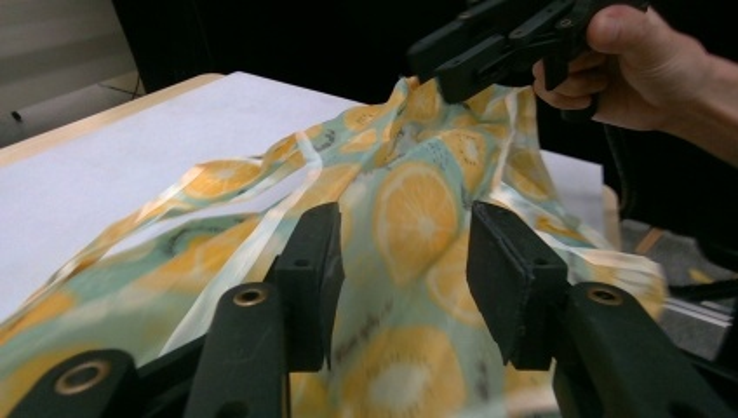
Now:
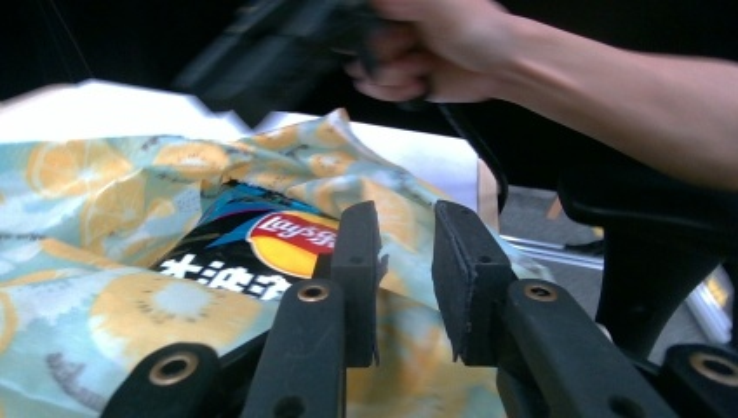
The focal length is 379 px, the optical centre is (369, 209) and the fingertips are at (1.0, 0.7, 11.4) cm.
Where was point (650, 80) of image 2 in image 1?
out of view
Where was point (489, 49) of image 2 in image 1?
[678, 86]
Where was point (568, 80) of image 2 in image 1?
out of view
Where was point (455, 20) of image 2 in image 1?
[655, 54]
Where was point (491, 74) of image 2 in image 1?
[668, 108]
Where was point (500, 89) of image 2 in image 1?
[670, 123]
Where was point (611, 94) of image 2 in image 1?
out of view
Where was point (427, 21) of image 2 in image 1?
[627, 53]
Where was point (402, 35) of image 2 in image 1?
[597, 57]
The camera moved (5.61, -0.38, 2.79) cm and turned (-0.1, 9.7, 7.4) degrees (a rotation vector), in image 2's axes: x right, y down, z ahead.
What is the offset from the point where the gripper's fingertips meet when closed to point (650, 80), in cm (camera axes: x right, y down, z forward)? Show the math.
Match in image 1: out of view, so can't triangulate
Estimated depth ≈ 25.0 cm
Right of the camera ≈ 18.7 cm
Down from the camera ≈ -8.6 cm
Offset = (right, down, depth) - fingertips = (18.7, -8.6, 25.0) - (1.0, 0.7, 11.4) = (17.7, -9.3, 13.6) cm
Between the fingers? no
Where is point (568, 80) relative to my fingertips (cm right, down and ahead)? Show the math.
Match in image 1: out of view, so can't triangulate
Estimated depth ≈ 24.4 cm
Right of the camera = (x - centre x) · depth / focal length = (568 - 369) · 24.4 / 379 = 12.8 cm
Down from the camera = (y - centre y) · depth / focal length = (80 - 209) · 24.4 / 379 = -8.3 cm
Offset = (right, down, depth) - fingertips = (12.8, -8.3, 24.4) - (1.0, 0.7, 11.4) = (11.8, -9.0, 13.0) cm
Between the fingers? no
